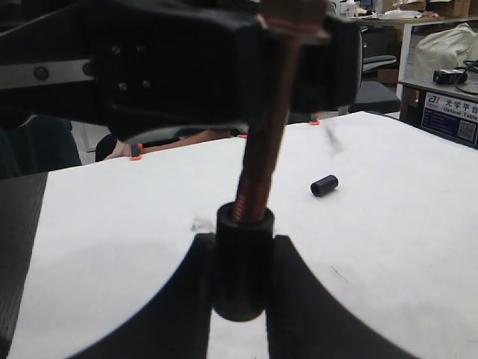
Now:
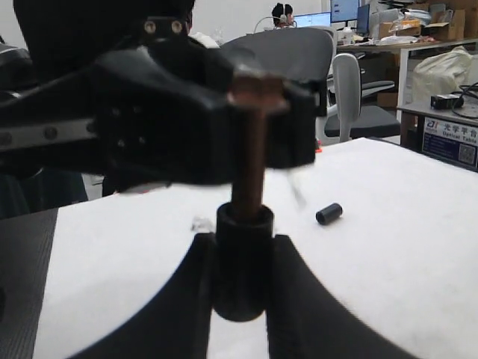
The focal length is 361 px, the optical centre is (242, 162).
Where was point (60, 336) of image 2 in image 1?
[47, 298]
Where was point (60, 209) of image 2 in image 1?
[50, 172]
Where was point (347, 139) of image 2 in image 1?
[346, 113]
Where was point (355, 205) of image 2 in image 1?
[351, 177]
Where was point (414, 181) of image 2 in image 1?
[412, 155]
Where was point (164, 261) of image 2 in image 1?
[156, 227]
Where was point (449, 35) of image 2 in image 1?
[455, 11]
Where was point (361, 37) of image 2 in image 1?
[365, 10]
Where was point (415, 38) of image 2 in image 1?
[420, 13]
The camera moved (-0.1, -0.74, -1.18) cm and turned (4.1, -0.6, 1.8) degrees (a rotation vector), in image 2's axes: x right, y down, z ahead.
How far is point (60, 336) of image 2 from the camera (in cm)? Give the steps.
In image 1: (47, 298)
Lens distortion: small
With the camera's turn undone = (47, 298) rotated by (-4.1, 0.6, -1.8) degrees = (51, 334)
Disparity in x = 51 - 60 = -9 px, too small to triangulate
Depth by eye ≈ 31.1 cm
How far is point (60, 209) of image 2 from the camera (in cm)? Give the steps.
In image 1: (50, 172)
Lens distortion: small
With the camera's turn undone = (50, 172) rotated by (-4.1, 0.6, -1.8) degrees = (55, 204)
Disparity in x = 55 - 60 = -5 px, too small to triangulate
Depth by eye ≈ 57.4 cm
